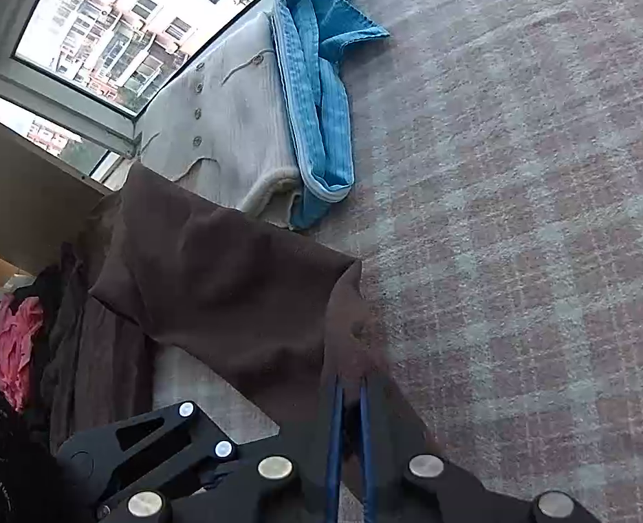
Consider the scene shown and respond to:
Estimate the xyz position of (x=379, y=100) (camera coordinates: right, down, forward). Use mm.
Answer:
(43, -123, 306)

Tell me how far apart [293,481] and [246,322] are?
233 millimetres

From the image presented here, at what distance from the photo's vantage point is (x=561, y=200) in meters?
0.189

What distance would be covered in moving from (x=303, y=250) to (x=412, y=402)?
11.8cm

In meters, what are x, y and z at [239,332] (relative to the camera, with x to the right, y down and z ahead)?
(-0.059, 0.051, 0.300)

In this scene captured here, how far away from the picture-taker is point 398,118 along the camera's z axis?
0.286 m

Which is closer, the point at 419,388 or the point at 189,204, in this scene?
the point at 419,388

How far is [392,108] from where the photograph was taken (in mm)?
294

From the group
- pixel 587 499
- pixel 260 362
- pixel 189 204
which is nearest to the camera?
pixel 587 499

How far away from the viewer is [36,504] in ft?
0.359

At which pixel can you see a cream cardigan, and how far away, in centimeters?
(225,125), 35.9 centimeters

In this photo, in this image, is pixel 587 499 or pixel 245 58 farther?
pixel 245 58

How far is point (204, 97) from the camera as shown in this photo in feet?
1.355

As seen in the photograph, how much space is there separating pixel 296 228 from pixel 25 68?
623mm

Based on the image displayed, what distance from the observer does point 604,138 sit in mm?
180

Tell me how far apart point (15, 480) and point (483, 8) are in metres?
0.390

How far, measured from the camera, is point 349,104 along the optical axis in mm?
328

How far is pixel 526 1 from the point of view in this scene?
0.789ft
